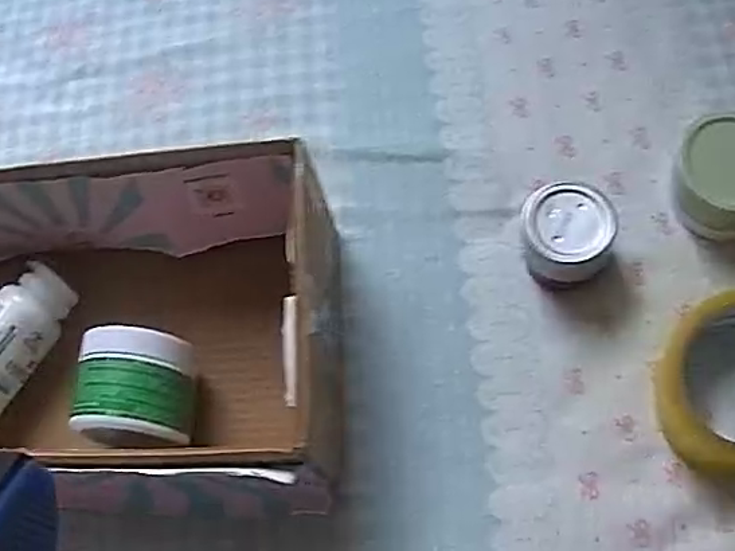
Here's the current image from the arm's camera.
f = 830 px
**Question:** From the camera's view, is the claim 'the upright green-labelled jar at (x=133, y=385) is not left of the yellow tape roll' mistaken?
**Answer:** yes

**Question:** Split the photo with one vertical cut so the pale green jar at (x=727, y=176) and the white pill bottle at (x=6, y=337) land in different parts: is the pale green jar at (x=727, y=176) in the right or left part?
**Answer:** right

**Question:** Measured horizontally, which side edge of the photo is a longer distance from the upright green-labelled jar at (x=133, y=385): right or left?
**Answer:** right

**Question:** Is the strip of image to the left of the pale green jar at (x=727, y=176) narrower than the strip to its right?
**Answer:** no

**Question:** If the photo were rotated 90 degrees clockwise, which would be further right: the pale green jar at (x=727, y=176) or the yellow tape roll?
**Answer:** the pale green jar

